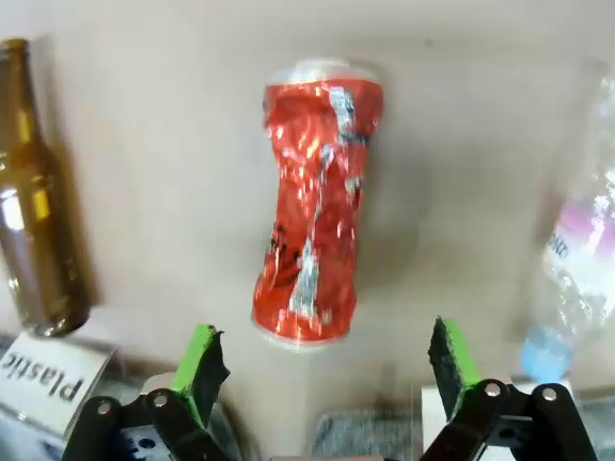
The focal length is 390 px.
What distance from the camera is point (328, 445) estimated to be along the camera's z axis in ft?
0.735

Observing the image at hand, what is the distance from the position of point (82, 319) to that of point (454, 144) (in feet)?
0.849

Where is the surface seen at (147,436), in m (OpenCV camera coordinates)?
(-0.045, 0.057, 0.091)

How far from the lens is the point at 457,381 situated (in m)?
0.105

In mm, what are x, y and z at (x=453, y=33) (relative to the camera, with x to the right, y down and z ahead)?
(74, -101, 171)

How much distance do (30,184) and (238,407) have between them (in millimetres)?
210

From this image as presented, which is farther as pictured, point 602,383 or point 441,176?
point 602,383

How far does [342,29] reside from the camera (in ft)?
0.590

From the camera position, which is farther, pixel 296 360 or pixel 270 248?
pixel 296 360

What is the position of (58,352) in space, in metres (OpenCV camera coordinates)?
(-0.204, 0.100, 0.261)

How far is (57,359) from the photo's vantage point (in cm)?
25.4

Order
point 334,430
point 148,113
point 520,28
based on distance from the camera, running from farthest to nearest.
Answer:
point 334,430, point 148,113, point 520,28

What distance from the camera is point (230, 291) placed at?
0.234m

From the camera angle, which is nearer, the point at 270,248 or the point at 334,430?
the point at 270,248

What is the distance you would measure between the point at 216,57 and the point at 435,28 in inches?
4.60

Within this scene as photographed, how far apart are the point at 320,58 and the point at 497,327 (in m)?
0.186

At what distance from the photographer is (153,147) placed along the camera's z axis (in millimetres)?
214

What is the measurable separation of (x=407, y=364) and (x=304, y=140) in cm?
15.6

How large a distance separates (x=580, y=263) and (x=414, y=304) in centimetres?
9.8

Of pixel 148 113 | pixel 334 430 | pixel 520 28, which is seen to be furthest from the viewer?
pixel 334 430

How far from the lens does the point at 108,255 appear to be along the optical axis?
242mm

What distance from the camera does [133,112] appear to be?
0.688ft

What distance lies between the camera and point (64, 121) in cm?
21.9
